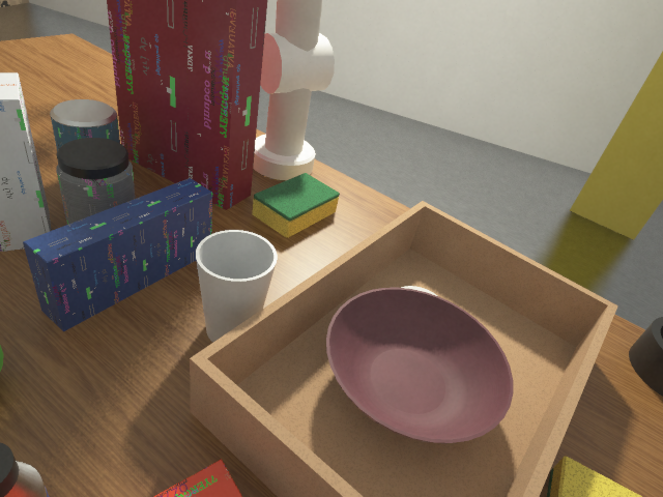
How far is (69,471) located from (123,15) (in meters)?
0.516

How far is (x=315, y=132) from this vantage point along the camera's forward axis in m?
2.595

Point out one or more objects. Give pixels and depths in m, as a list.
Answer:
- sponge (294,204): 0.646 m
- box (117,252): 0.467 m

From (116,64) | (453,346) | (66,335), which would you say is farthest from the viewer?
(116,64)

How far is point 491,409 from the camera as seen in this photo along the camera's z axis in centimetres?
43.3

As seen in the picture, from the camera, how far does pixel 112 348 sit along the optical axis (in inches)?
18.06

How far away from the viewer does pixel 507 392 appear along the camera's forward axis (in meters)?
0.437

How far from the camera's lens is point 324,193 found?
2.238 feet

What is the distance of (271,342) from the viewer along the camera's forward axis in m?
0.460

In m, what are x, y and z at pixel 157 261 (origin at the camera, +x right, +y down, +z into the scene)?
(-0.189, 0.014, 0.521)

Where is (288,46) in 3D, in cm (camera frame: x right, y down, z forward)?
(-5.7, -27.3, 64.1)

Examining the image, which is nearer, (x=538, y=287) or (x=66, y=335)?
(x=66, y=335)

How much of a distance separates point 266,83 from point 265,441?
0.504 metres

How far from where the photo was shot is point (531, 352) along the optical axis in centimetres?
55.0

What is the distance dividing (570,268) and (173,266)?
1877mm

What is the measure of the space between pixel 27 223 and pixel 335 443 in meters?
0.404

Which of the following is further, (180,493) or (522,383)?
(522,383)

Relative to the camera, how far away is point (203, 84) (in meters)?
0.579
